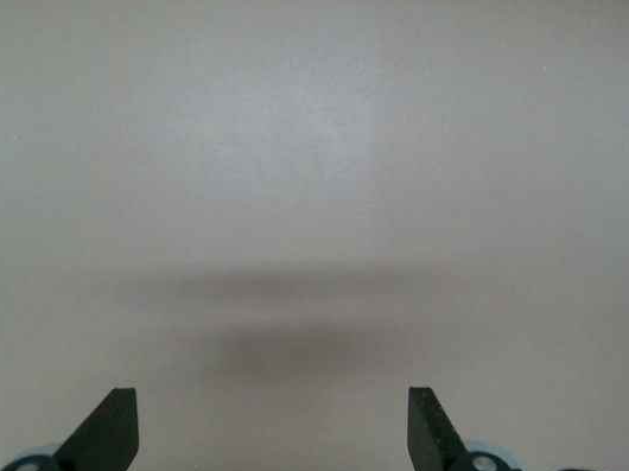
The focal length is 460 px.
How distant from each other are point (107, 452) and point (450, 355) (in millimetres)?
438

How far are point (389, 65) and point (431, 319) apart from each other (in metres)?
0.272

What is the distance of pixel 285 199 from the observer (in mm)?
481

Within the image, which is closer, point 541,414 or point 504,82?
point 504,82

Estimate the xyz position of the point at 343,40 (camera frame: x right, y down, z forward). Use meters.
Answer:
(0.030, -0.199, 0.464)

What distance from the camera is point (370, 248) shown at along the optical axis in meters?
0.491

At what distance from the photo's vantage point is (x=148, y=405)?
502 millimetres

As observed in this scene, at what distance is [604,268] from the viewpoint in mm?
505

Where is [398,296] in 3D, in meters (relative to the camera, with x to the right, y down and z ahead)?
(0.090, 0.065, 0.499)

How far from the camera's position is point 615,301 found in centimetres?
51.0

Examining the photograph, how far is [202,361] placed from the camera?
498 mm

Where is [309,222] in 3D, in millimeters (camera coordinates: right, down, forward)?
(-6, -14, 485)

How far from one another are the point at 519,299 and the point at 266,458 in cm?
32.9

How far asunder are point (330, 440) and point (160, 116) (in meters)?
0.395

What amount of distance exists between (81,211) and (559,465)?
0.597 m

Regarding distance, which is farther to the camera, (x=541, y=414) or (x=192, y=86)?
(x=541, y=414)

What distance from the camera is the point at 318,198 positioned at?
0.483 m

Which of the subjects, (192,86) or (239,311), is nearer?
(192,86)

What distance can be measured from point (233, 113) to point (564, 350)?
44.1 centimetres

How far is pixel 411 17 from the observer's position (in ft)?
1.523

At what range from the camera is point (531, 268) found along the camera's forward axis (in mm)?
501
